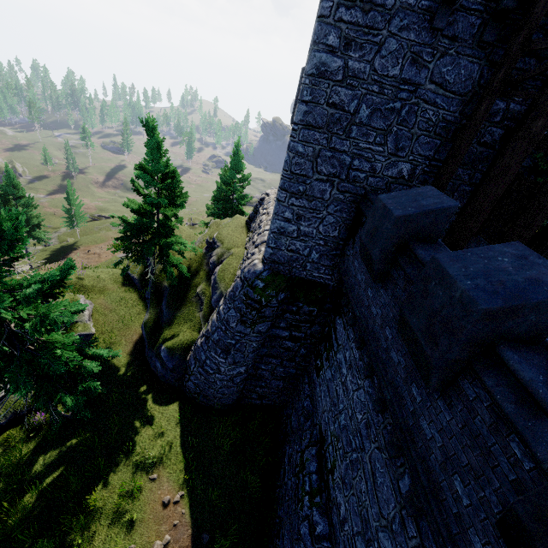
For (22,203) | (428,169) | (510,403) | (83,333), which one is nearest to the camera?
(510,403)

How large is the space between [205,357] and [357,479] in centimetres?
776

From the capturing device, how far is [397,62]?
24.1 ft

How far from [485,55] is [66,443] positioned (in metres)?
19.6

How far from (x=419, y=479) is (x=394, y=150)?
8394 millimetres

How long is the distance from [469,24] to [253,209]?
47.3ft

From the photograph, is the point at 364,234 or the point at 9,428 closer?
the point at 364,234

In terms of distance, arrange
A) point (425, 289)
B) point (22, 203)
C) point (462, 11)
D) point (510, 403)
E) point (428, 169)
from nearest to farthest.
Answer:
point (510, 403) < point (425, 289) < point (462, 11) < point (428, 169) < point (22, 203)

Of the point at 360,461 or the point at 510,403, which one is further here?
the point at 360,461

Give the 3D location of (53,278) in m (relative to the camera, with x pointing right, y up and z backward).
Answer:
(-6.07, -0.13, -7.54)

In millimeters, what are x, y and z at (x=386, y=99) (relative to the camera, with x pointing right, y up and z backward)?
(3206, 4961, -7801)

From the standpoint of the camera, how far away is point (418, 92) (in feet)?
25.1

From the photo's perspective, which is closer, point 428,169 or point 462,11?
point 462,11

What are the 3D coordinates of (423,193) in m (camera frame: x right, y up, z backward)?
(3.60, 1.95, -6.59)

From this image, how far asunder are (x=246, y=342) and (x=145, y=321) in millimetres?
7731

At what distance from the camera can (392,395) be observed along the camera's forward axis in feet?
18.9

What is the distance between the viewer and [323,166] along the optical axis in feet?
29.3

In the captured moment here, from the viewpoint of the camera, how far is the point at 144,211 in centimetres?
1518

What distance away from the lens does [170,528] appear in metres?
9.55

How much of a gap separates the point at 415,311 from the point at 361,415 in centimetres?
463

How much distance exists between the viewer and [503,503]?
3330 millimetres

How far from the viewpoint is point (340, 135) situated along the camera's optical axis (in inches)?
331

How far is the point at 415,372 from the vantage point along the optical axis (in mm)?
5238
